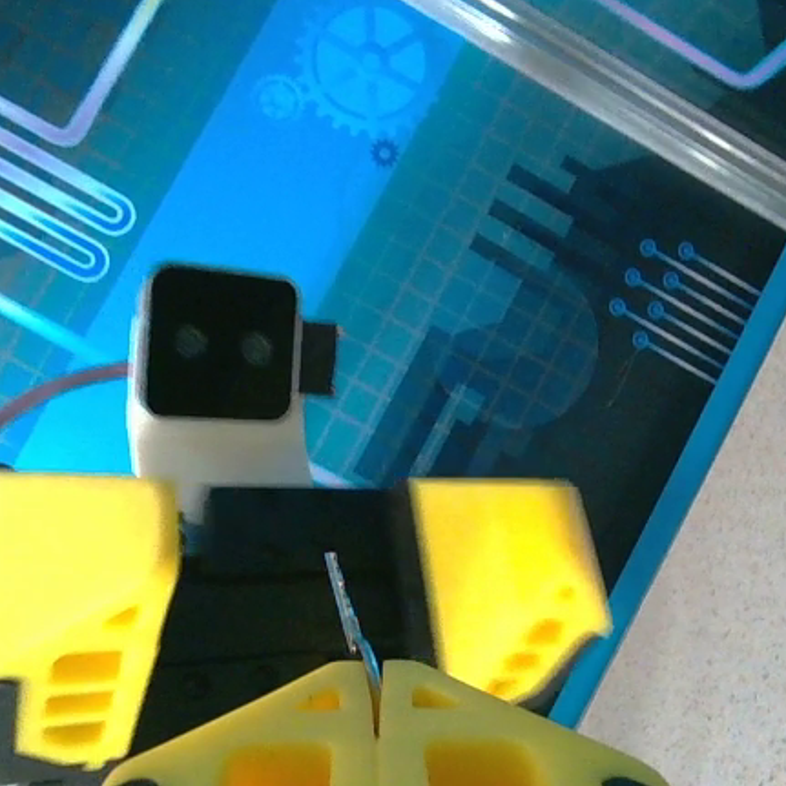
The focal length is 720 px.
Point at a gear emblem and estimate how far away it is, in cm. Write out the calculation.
Position in the image: (361, 59)
Endpoints: (301, 39), (421, 92)
Size in the image = √((421 − 301)² + (92 − 39)²) = 131 px
True size ≈ 13.8 cm
Depth = focal length × true size ÷ size in the image = 720 × 13.8 ÷ 131 = 75.8 cm
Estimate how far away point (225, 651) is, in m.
0.171
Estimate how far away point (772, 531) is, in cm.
55.4
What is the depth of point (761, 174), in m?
0.751
